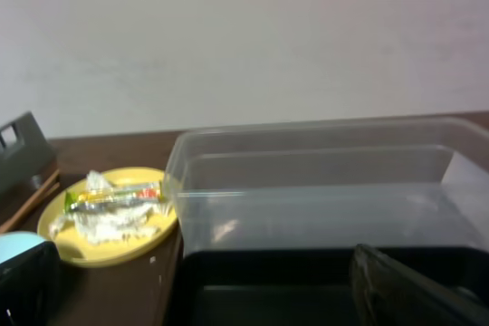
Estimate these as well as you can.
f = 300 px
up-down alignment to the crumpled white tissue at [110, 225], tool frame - down 14.7 centimetres
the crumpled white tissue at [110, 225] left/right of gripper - left
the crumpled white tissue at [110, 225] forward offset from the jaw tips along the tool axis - 22.0 centimetres
